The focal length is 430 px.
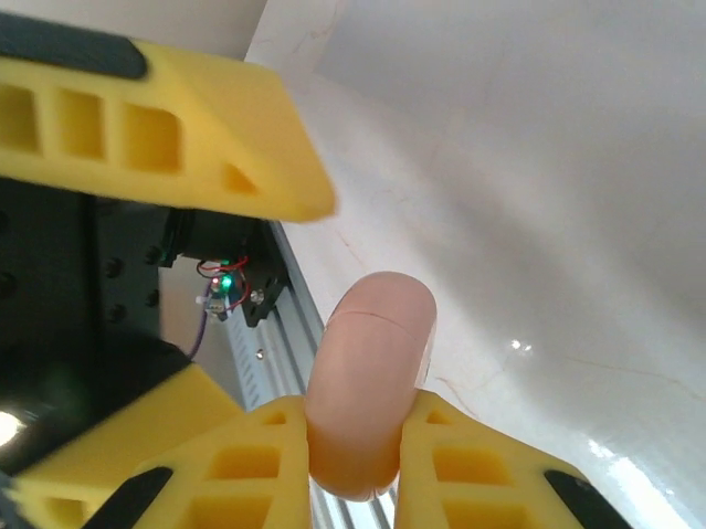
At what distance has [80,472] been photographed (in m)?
0.094

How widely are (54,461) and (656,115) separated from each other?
214mm

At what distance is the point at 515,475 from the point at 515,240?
5.96 inches

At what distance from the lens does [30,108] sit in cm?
6.9

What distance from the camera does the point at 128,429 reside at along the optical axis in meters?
0.099

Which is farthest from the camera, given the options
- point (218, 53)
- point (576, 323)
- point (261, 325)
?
point (218, 53)

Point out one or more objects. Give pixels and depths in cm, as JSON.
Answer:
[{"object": "pink case", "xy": [369, 387], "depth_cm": 7.6}]

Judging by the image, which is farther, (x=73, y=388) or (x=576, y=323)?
(x=576, y=323)

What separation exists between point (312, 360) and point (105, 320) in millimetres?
207

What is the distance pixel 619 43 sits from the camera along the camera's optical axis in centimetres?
17.3

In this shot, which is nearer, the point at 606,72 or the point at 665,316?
the point at 665,316

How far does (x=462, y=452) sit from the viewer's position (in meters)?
0.070

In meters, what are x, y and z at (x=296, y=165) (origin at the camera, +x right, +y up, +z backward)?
(-0.010, 0.018, -0.080)

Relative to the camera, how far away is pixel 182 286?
0.615m

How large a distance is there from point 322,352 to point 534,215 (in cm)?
14.5

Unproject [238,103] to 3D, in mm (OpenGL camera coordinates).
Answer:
(-20, 28, -76)

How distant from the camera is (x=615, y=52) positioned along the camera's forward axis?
174 mm

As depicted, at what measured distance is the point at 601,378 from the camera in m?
0.159
